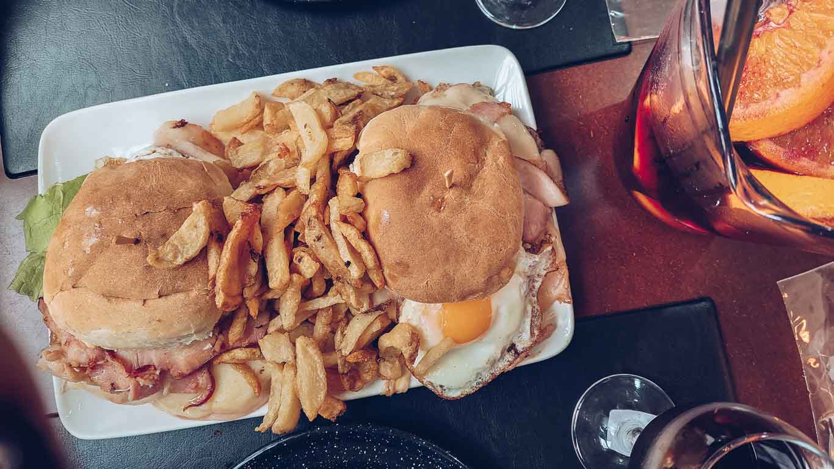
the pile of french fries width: 128 millimetres
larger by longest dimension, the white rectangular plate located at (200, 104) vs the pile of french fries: The white rectangular plate
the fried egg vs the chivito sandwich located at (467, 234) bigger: The chivito sandwich
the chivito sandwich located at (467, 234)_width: 105 millimetres
